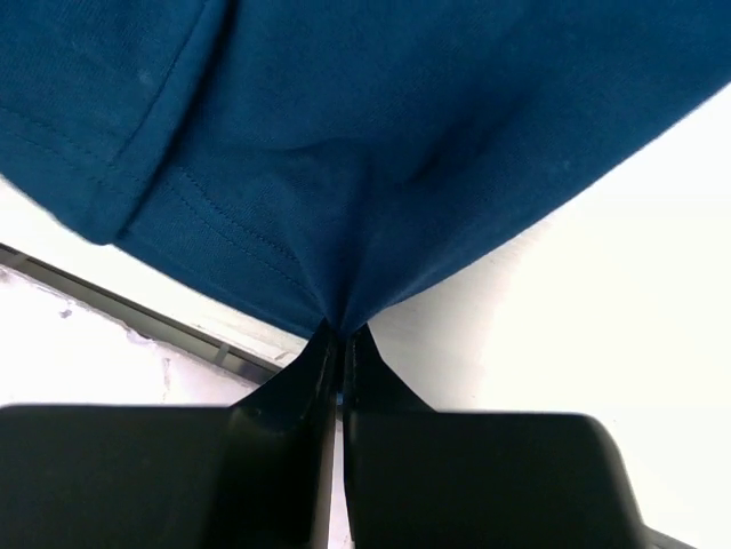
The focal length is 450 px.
Under 0.31 metres from the camera, the spot at pixel <709, 528>? Return JSON.
Answer:
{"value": true}
How far off is the spot at pixel <454, 380> from whoever took this picture (metres)? No need to be exact. Return JSON.
Answer:
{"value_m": 0.17}
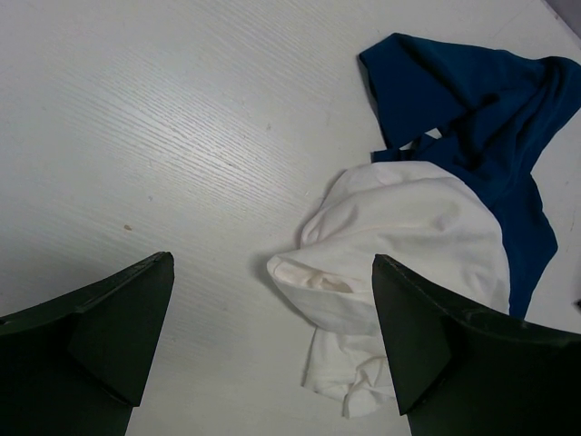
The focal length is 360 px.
Under 0.031 metres from the camera, the spot at pixel <58, 398>? Return JSON.
Answer:
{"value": false}
How far off is the spot at pixel <64, 296> from whoever took this picture (metres)? No need to be exact. Return JSON.
Answer:
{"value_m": 0.10}
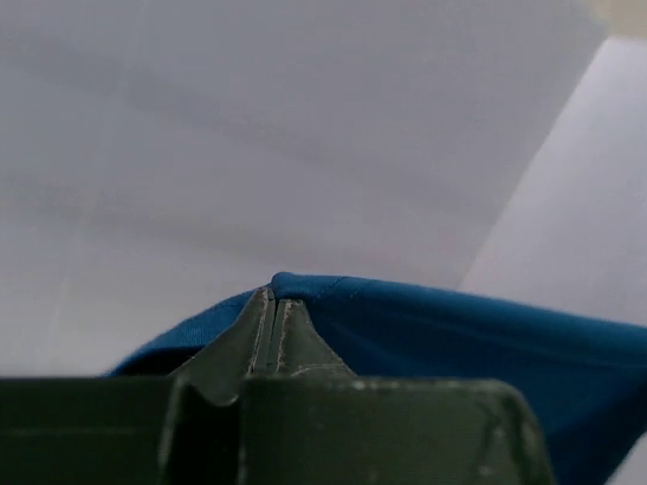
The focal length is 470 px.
Under 1.3 metres from the camera, the spot at pixel <209, 24>? Return JSON.
Answer:
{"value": true}
How far off is the spot at pixel <483, 420> from whoever took this picture (metres)? No need to be exact. Return JSON.
Answer:
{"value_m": 0.03}
